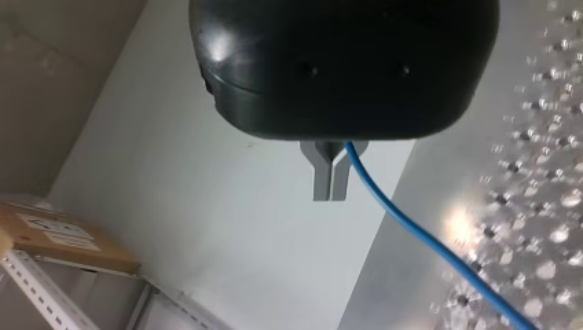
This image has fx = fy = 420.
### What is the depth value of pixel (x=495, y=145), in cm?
Around 24.6 cm.

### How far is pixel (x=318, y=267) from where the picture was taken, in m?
Roughly 1.082 m from the viewpoint.

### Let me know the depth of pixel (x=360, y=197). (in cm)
I'd estimate 108.6 cm.

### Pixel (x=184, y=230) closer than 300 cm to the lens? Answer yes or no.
Yes.

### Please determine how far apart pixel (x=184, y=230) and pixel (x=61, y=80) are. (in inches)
About 47.1 in apart.

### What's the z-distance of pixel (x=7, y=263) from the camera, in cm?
The depth is 104.7 cm.

